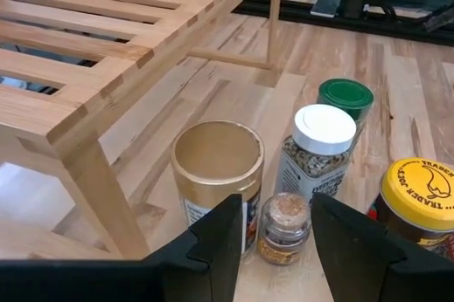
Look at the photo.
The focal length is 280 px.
Input: How much does the white-lid jar at pixel (322,131) measure along its longest side?
A) 3.6 centimetres B) 7.7 centimetres C) 1.7 centimetres
Output: B
Input: Pick the farther one: the yellow-lid jar at pixel (425,188) or the green-lid jar at pixel (346,94).
A) the green-lid jar B) the yellow-lid jar
Output: A
Input: Does the white-lid jar at pixel (322,131) measure less than 10 centimetres from side to side?
A) No B) Yes
Output: B
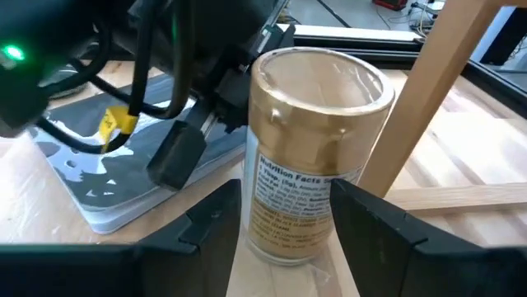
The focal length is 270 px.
Input: How much does the tan-lidded jar at pixel (309,157) measure along its longest side?
A) 11.7 centimetres B) 3.1 centimetres C) 6.0 centimetres
Output: A
Input: Does the tan-lidded jar at pixel (309,157) measure less than 10 centimetres from side to side?
A) Yes B) No
Output: A
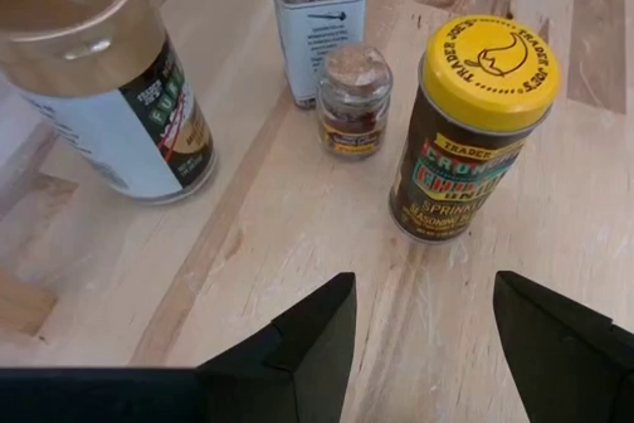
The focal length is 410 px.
Input: Does the yellow-lidded jar at pixel (476,125) measure less than 10 centimetres from side to side?
A) Yes B) No
Output: A
